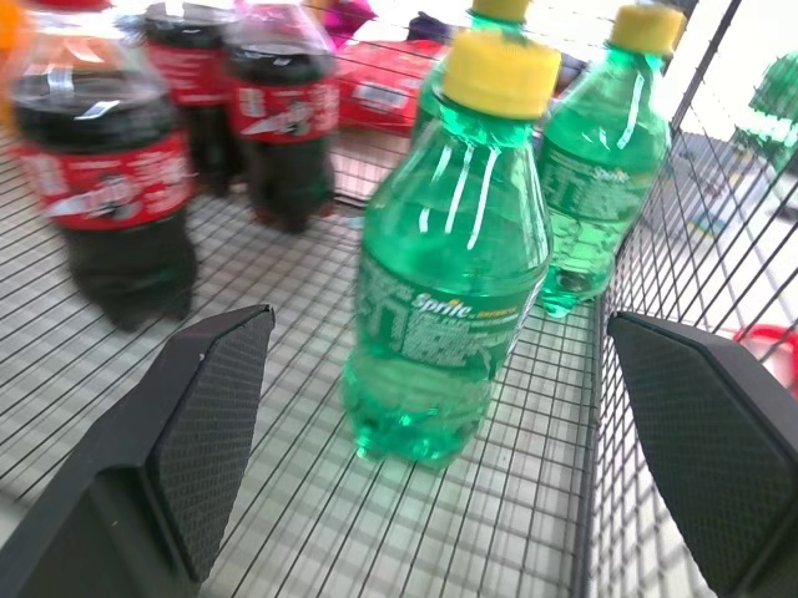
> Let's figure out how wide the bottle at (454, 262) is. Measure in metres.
About 0.059 metres.
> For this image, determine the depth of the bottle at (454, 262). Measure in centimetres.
About 14.4 centimetres.
